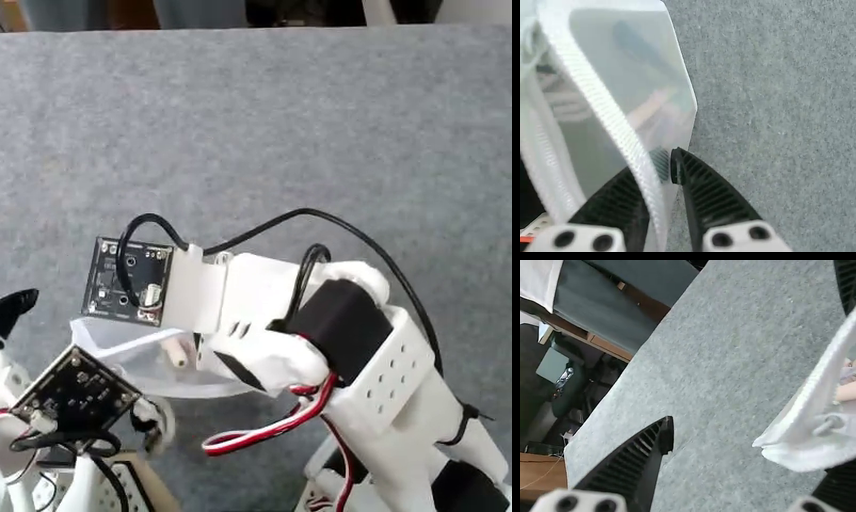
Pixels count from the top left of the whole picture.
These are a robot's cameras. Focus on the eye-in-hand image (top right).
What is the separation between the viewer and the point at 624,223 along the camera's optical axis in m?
0.086

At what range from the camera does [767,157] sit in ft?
1.072

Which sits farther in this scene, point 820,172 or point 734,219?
point 820,172

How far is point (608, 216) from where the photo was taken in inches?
3.44

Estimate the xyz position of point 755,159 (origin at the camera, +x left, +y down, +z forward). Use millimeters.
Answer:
(-95, 49, 322)

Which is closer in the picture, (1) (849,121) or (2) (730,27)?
(2) (730,27)

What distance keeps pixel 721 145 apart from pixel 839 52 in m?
0.222

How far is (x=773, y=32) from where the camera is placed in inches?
12.56

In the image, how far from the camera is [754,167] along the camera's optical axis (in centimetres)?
32.2

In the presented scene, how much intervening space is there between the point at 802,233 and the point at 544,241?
0.370 metres

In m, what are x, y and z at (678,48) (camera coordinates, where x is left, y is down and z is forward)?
(0.008, -0.090, 0.289)

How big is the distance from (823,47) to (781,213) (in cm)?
24.2

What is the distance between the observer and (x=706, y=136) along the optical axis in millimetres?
304

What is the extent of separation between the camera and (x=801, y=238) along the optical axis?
0.348m

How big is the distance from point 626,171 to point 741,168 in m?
0.234

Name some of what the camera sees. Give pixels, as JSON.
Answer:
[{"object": "pouch", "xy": [625, 94]}, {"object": "white zip tape", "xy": [599, 100]}]

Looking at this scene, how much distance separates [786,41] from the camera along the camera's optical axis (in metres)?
0.324

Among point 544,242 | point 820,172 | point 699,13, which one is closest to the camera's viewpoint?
point 544,242
